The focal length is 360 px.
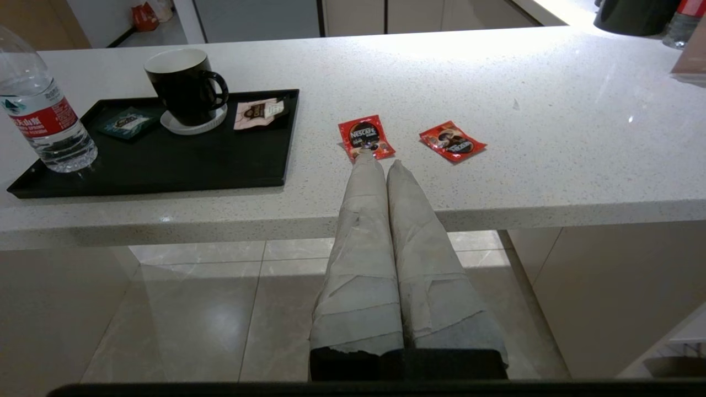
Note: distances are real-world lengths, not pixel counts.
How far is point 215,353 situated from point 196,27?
1721 millimetres

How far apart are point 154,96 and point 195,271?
0.916m

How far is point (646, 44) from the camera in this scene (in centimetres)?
76.5

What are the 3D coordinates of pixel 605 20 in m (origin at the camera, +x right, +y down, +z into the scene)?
(0.586, -0.424, 0.838)

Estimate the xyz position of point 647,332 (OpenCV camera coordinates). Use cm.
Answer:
(65.1, 29.9, 79.6)

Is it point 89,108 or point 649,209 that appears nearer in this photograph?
point 649,209

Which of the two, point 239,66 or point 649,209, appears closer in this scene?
point 649,209

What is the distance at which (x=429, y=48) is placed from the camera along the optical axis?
30.69 inches

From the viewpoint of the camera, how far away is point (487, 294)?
1.299 meters

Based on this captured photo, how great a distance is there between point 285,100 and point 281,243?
3.160ft

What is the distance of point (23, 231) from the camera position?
0.425 meters

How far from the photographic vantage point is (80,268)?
1.127 metres

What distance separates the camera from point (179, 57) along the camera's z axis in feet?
1.738

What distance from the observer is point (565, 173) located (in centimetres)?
46.8

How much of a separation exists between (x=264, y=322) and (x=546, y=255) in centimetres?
98.2

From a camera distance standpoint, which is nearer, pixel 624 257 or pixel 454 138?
pixel 454 138

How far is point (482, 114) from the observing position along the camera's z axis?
57.5cm

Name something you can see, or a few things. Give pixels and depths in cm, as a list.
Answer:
- mug [186, 86]: 51.6 cm
